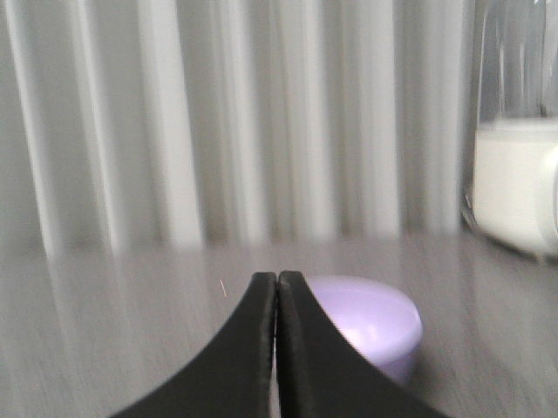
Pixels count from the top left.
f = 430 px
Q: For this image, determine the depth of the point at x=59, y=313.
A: About 56.1 cm.
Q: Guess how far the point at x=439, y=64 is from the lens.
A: About 74.8 cm.
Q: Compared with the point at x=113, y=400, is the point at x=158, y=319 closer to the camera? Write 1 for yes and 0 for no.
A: 0
